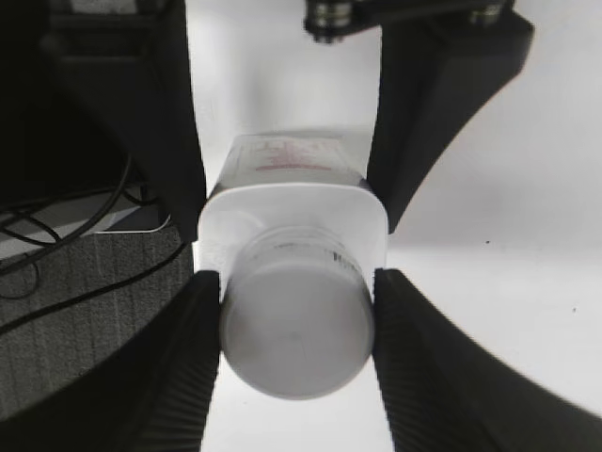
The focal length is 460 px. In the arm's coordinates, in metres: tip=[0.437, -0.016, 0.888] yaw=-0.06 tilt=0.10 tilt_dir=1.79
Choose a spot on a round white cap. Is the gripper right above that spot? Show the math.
Round white cap: at (296, 333)
Going straight down, the gripper lands at: (298, 305)
Error right in the picture ≈ -0.001 m
Error up in the picture ≈ -0.003 m
Picture right, in the arm's axes = (cos(yaw), sin(yaw)) = (cos(-0.06), sin(-0.06)) = (0.998, -0.060)
Picture up, in the arm's axes = (-sin(yaw), cos(yaw)) = (0.060, 0.998)
Move = error right × picture right + error up × picture up = -0.001 × (0.998, -0.060) + (-0.003) × (0.060, 0.998) = (-0.001, -0.003) m
New position = tip + move = (0.437, -0.016) + (-0.001, -0.003) = (0.436, -0.019) m
Distance to move = √((-0.001)² + (-0.003)²) = 0.003 m
Lined up (within 0.02 m)? 0.003 < 0.02, so yes
